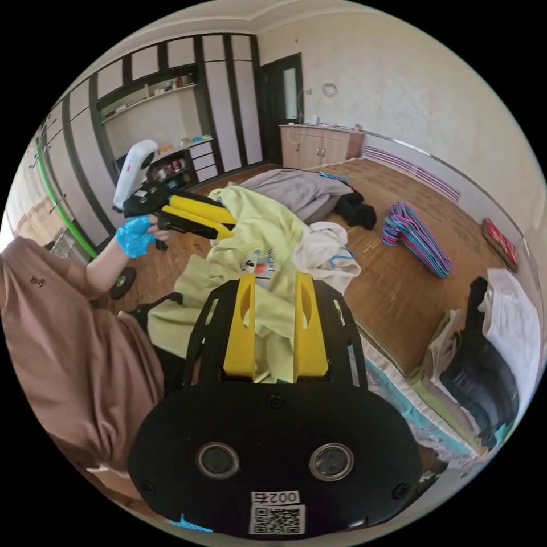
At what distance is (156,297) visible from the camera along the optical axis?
4.763ft

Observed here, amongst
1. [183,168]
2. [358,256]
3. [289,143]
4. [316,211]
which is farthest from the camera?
[183,168]

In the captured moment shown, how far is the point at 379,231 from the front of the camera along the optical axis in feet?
2.539

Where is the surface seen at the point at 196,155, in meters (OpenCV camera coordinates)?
(-1.726, -2.628, 2.636)

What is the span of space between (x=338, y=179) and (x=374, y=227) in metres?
0.617

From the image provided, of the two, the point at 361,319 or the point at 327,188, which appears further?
the point at 327,188

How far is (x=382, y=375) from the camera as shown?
388 mm

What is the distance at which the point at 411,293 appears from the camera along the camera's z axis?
1.741ft

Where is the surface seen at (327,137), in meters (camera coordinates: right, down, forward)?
(0.797, -2.090, 1.796)

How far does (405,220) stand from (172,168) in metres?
4.354

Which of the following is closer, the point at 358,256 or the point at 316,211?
the point at 358,256

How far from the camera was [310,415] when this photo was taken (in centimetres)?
4.0

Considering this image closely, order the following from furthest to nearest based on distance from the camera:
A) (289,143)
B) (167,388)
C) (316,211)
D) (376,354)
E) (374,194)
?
1. (289,143)
2. (374,194)
3. (316,211)
4. (376,354)
5. (167,388)

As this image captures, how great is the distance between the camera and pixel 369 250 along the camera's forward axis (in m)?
0.682

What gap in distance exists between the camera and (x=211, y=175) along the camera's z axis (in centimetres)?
313.9

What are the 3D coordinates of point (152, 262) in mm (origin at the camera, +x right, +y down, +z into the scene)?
(-1678, -184, 1792)

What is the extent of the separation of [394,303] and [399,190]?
1.417m

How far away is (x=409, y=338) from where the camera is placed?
0.427m

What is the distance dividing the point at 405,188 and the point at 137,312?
7.572ft

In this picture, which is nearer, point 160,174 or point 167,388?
point 167,388

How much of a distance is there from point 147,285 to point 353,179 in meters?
2.566

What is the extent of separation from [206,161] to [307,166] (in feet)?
7.427

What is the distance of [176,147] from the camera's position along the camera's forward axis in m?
2.389
